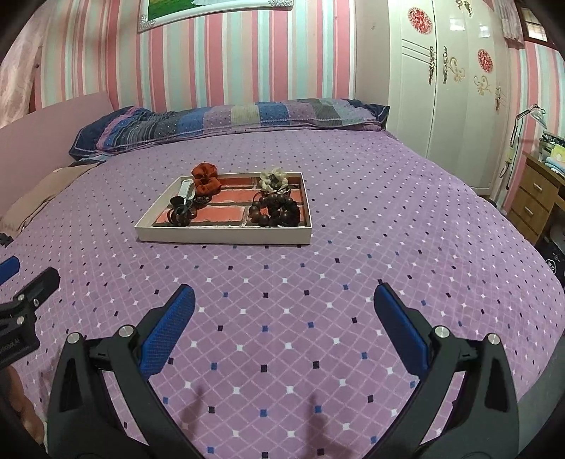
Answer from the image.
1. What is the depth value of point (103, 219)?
43.3 cm
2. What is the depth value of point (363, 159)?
70.5 cm
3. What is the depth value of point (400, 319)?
7.6 cm
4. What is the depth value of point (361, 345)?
20.1 cm
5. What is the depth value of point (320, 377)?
17.8 cm
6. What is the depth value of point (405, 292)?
25.6 cm
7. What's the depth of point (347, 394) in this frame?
16.0 cm
